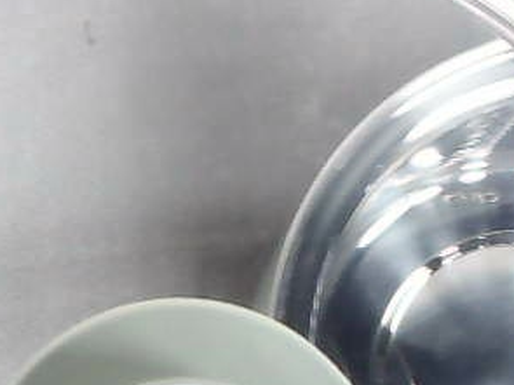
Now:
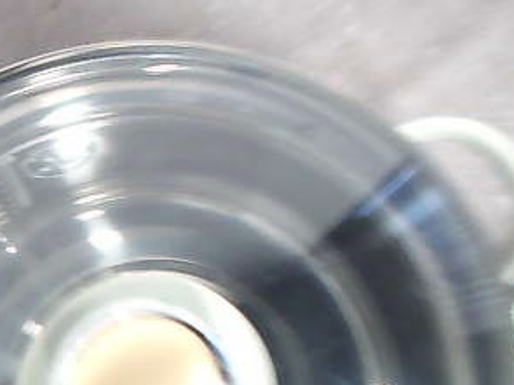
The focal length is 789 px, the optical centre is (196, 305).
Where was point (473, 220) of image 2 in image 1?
out of view
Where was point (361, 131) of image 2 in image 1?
out of view
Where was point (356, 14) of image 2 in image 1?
out of view
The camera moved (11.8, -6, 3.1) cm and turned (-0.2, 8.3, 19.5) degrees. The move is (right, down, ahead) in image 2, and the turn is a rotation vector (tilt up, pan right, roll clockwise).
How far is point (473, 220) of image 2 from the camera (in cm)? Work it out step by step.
Same point in image 1: out of view, so can't triangulate
Estimated depth ≈ 26.3 cm
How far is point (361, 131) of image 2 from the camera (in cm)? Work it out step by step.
Same point in image 1: out of view, so can't triangulate
Estimated depth ≈ 26.6 cm
